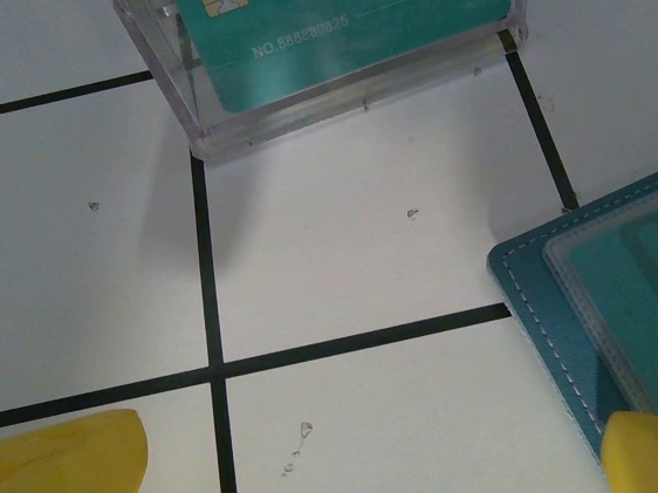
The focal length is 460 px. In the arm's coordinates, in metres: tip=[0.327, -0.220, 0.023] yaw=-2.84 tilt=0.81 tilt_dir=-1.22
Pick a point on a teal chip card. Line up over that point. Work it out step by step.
Teal chip card: pixel (344, 29)
Spot straight below the gripper: (375, 434)
Gap right in the picture ≈ -0.007 m
Gap up in the picture ≈ 0.103 m
Picture right, in the arm's axes = (cos(yaw), sin(yaw)) = (cos(-2.84), sin(-2.84)) = (-0.955, -0.297)
Picture up, in the arm's axes = (-sin(yaw), cos(yaw)) = (0.297, -0.955)
Move = gap right × picture right + gap up × picture up = -0.007 × (-0.955, -0.297) + 0.103 × (0.297, -0.955) = (0.037, -0.096) m
Goal = tip + move = (0.327, -0.220) + (0.037, -0.096) = (0.364, -0.316) m
Length of the move = √(0.037² + (-0.096)²) = 0.103 m
Already lined up (within 0.02 m)? 0.103 ≥ 0.02, so no
